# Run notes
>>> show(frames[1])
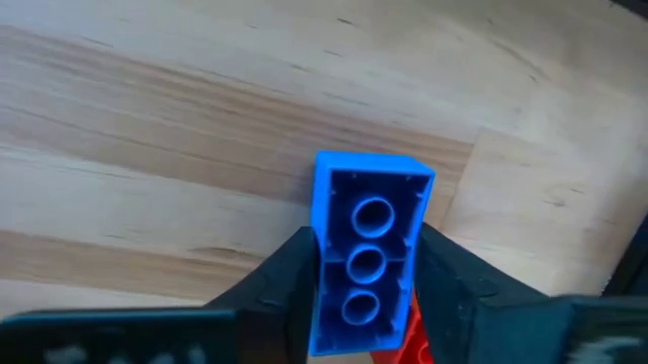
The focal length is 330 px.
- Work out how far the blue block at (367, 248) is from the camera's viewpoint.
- The depth is 92 millimetres.
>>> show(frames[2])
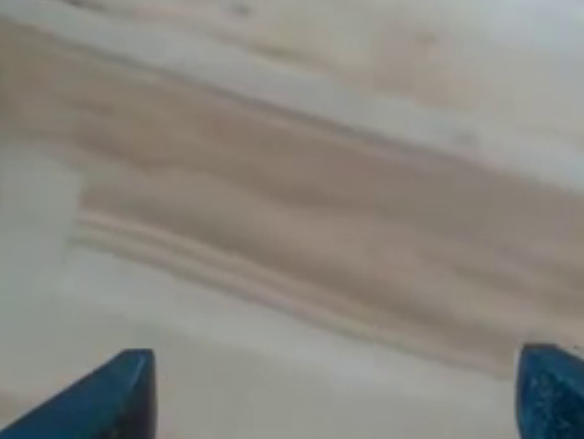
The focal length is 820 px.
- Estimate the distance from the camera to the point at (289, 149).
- I'd estimate 259 millimetres.
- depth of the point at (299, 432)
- Close to 264 millimetres.
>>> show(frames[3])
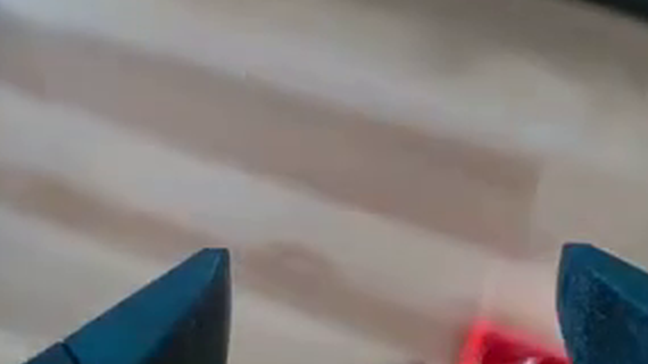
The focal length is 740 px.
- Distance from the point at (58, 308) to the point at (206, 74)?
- About 106 millimetres apart.
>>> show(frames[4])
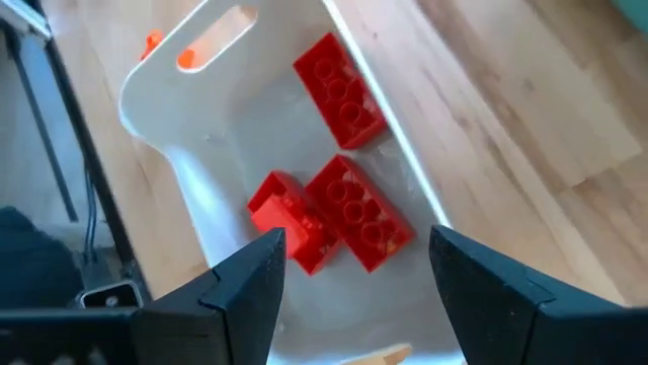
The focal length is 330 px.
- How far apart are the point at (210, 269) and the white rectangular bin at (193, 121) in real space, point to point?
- 181 millimetres or so.
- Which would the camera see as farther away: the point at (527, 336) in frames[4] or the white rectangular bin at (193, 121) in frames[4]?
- The more distant is the white rectangular bin at (193, 121) in frames[4].
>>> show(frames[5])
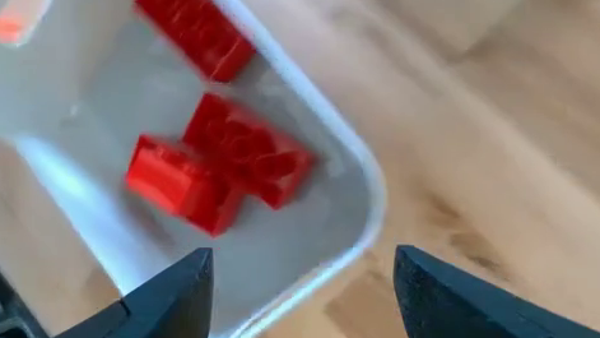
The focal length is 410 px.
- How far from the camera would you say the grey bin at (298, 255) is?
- It's roughly 225 millimetres from the lens.
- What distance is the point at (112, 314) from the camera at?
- Estimated at 66 millimetres.
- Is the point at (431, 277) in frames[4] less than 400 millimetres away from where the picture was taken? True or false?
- true
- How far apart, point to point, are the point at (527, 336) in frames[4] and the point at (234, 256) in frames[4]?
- Best guess: 65 millimetres.
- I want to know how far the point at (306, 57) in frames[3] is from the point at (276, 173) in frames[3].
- Straight line: 46 millimetres.
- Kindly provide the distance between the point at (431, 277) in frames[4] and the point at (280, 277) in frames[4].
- About 126 millimetres, straight-line.
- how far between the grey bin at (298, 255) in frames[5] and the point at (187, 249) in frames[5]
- Close to 70 millimetres.
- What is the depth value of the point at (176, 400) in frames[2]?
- It's 261 millimetres away.
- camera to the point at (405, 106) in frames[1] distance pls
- Estimated at 116 millimetres.
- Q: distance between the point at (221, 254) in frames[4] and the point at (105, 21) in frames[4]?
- approx 290 millimetres
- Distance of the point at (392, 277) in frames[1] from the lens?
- Roughly 101 millimetres.
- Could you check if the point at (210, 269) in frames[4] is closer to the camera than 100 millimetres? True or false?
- true
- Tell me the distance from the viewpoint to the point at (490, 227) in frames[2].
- 264 millimetres or so.
